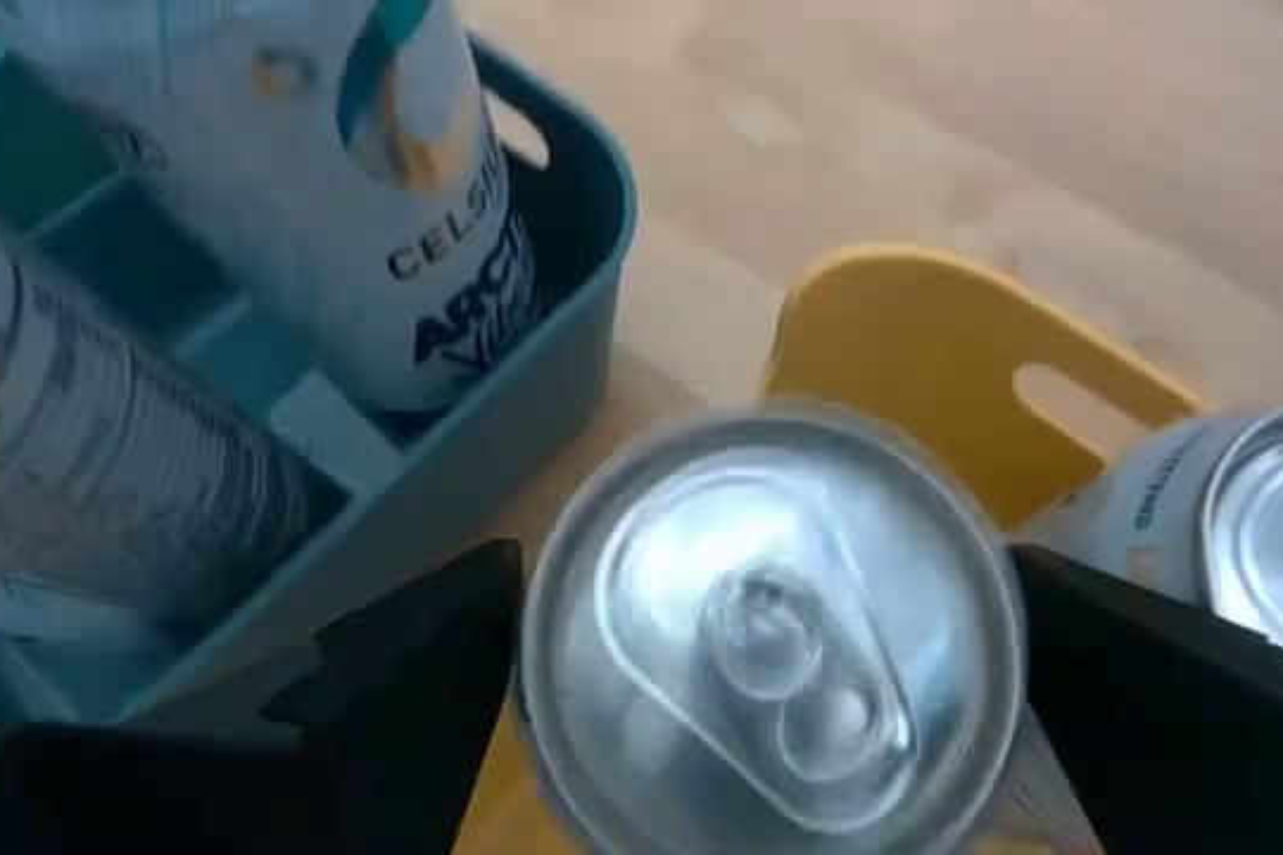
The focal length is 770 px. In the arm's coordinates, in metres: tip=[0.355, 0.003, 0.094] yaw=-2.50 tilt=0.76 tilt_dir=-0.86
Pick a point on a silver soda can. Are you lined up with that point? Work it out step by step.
Silver soda can: at (291, 115)
Going straight down, the gripper lands at: (765, 563)
Error right in the picture ≈ -0.061 m
Error up in the picture ≈ 0.050 m
Picture right, in the arm's axes = (cos(yaw), sin(yaw)) = (cos(-2.50), sin(-2.50)) = (-0.801, -0.598)
Picture up, in the arm's axes = (-sin(yaw), cos(yaw)) = (0.598, -0.801)
Move = error right × picture right + error up × picture up = -0.061 × (-0.801, -0.598) + 0.050 × (0.598, -0.801) = (0.079, -0.004) m
Target = tip + move = (0.355, 0.003) + (0.079, -0.004) = (0.434, -0.001) m
Distance to move = √(0.079² + (-0.004)²) = 0.079 m
Lined up (within 0.02 m)? 0.079 ≥ 0.02, so no
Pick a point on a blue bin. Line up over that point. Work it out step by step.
Blue bin: at (428, 483)
Going straight down, the gripper lands at: (765, 563)
Error right in the picture ≈ -0.067 m
Error up in the picture ≈ 0.025 m
Picture right, in the arm's axes = (cos(yaw), sin(yaw)) = (cos(-2.50), sin(-2.50)) = (-0.801, -0.598)
Picture up, in the arm's axes = (-sin(yaw), cos(yaw)) = (0.598, -0.801)
Move = error right × picture right + error up × picture up = -0.067 × (-0.801, -0.598) + 0.025 × (0.598, -0.801) = (0.069, 0.020) m
Target = tip + move = (0.355, 0.003) + (0.069, 0.020) = (0.424, 0.023) m
Distance to move = √(0.069² + 0.020²) = 0.072 m
Lined up before the move (within 0.02 m)? 0.072 ≥ 0.02, so no
